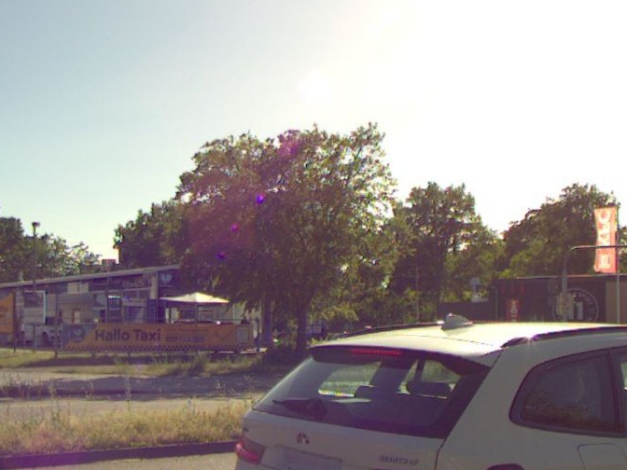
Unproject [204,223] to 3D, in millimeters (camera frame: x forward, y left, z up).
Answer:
(33151, 3982, 432)

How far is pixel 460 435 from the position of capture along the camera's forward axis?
349cm

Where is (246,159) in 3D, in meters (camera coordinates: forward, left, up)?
(32.83, 2.42, 2.55)

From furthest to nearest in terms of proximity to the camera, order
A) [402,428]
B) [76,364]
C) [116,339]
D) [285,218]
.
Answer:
[116,339]
[285,218]
[76,364]
[402,428]

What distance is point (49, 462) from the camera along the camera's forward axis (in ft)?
27.8

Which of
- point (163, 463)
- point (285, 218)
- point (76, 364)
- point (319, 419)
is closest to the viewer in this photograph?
point (319, 419)

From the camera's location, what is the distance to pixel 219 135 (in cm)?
3181

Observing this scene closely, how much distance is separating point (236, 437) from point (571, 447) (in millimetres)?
1437

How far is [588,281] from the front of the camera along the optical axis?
80.1 meters

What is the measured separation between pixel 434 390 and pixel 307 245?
1078 inches

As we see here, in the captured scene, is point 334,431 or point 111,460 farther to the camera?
point 111,460

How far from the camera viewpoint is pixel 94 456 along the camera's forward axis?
8.86 metres

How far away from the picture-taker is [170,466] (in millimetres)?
8714

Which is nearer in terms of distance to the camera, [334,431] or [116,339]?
[334,431]

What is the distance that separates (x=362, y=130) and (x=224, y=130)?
5.60 meters

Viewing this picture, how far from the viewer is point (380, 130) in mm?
34083

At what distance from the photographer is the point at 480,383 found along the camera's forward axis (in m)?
3.68

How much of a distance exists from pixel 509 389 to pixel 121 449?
20.8 ft

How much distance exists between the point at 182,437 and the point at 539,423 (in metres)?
6.59

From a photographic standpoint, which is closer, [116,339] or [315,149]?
[315,149]

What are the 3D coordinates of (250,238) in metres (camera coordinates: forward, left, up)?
(30.03, 2.09, -0.09)

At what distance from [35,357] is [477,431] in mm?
29254

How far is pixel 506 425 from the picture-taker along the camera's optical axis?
142 inches
